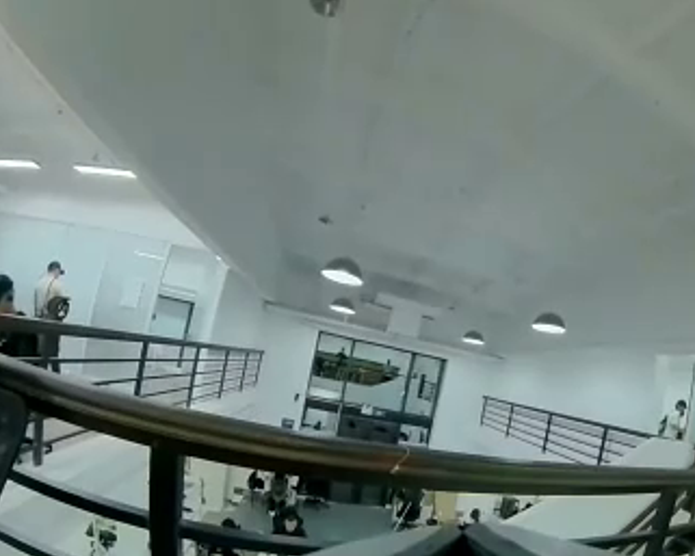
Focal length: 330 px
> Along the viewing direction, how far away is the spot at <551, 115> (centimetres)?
I'd say 252.5 cm.
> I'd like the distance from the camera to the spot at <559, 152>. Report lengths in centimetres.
I'd say 279.2 cm.
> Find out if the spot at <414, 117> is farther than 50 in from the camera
Yep
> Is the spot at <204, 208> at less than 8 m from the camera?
Yep
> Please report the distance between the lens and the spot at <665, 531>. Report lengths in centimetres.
Looks like 50.2 cm.
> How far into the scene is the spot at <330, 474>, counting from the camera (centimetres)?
About 55.0 cm.
